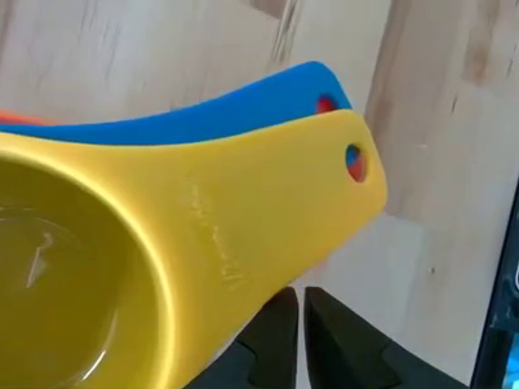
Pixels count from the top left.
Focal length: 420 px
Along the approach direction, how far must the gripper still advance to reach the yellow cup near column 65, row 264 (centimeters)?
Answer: 1.7
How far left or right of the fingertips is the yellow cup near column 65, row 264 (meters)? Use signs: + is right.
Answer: -0.070
